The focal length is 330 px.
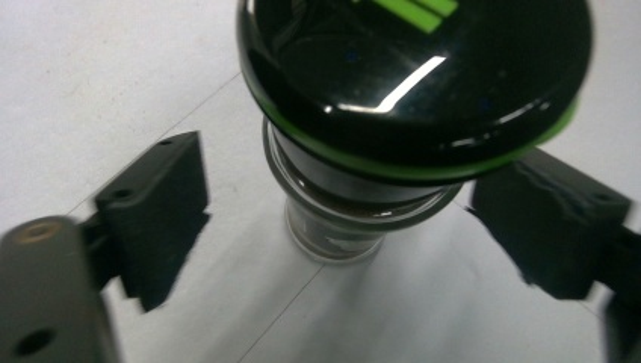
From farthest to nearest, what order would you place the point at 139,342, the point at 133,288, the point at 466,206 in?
the point at 466,206 > the point at 139,342 > the point at 133,288

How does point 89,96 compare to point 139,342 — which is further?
point 89,96

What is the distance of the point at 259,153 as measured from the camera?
0.485 feet

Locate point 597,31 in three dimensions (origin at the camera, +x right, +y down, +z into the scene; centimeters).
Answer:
(15.1, -8.2, 17.7)

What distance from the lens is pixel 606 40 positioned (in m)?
0.175

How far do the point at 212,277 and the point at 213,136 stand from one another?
0.062 m

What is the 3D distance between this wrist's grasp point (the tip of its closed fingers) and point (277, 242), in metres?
0.046

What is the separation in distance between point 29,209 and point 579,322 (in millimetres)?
229

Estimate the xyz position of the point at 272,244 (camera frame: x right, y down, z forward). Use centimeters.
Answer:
(-2.0, 2.6, 13.5)

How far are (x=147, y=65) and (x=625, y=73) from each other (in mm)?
244

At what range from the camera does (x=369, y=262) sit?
13.3 centimetres

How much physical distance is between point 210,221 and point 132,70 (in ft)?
0.295

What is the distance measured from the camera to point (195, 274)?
130 mm

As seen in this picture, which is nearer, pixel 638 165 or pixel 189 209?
pixel 189 209

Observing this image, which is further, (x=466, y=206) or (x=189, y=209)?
(x=466, y=206)

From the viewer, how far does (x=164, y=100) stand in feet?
0.512

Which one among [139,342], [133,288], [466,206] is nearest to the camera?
[133,288]

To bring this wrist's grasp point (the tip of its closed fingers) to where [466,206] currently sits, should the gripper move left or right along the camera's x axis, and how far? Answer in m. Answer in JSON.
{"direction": "right", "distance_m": 0.059}

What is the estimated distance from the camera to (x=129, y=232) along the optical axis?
0.197 feet

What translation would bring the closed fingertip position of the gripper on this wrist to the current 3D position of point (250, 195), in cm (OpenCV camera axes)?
(-3.5, 1.1, 3.3)

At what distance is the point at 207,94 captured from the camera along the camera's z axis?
0.158 meters

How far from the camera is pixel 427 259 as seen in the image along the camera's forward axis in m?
0.134

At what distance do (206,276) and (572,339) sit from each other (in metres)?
0.145

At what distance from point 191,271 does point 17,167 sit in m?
0.093

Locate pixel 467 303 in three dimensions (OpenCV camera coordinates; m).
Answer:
(0.058, 0.048, 0.129)

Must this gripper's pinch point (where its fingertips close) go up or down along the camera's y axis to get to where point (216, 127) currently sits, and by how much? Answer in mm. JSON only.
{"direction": "up", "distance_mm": 20}

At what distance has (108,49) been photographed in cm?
16.6
